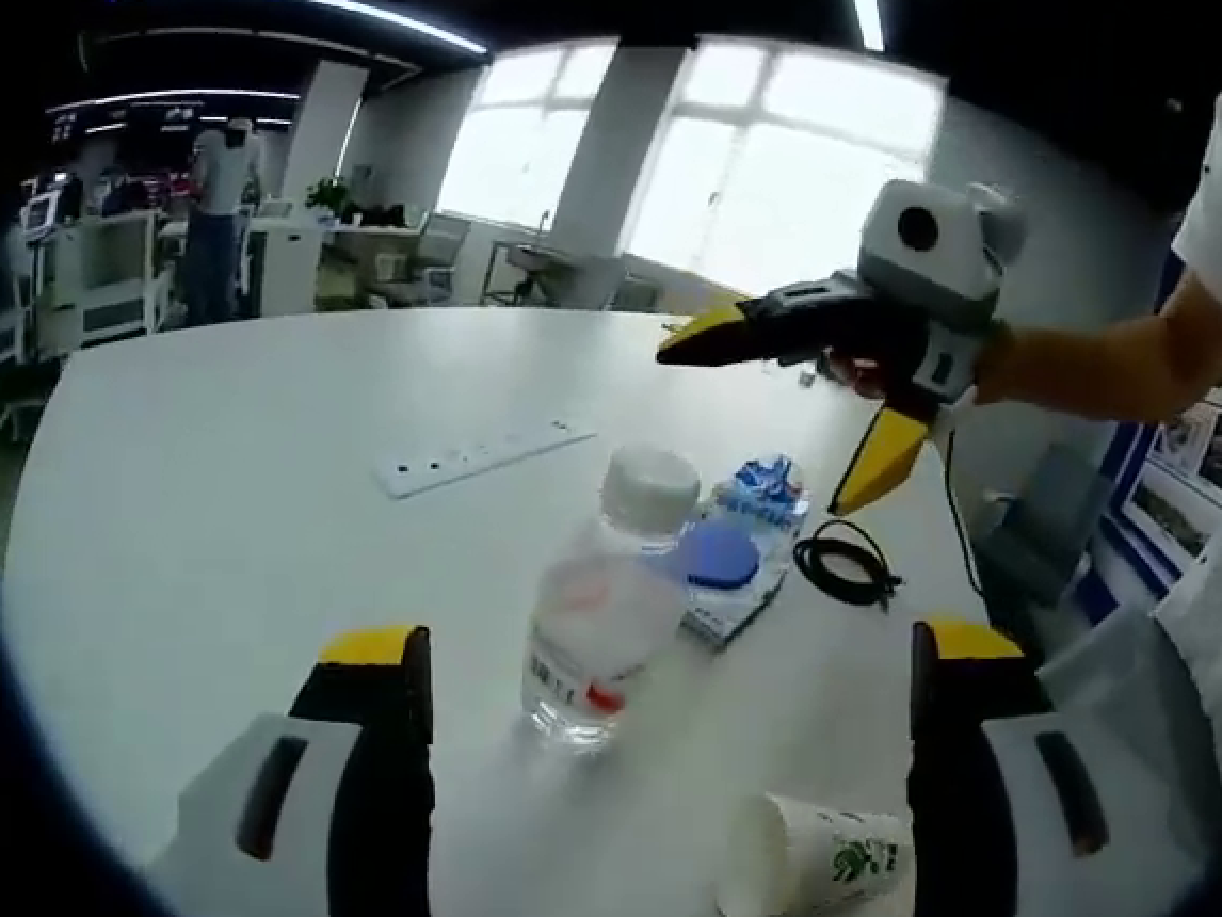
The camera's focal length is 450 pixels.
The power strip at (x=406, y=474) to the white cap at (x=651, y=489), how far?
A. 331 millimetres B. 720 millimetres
A
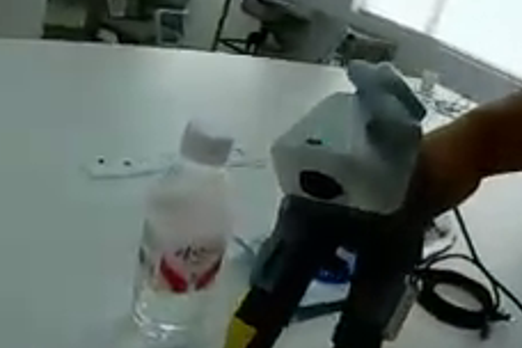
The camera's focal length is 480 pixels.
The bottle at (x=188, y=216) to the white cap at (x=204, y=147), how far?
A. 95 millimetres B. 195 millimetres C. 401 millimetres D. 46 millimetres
D
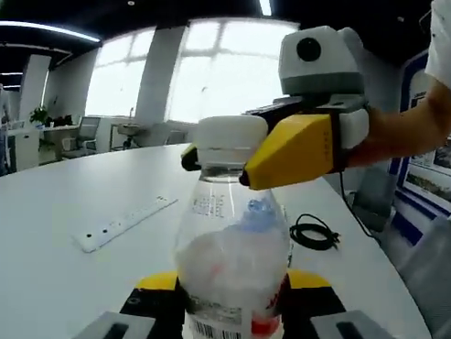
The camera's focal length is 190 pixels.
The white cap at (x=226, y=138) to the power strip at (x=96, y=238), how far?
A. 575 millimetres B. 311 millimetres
B
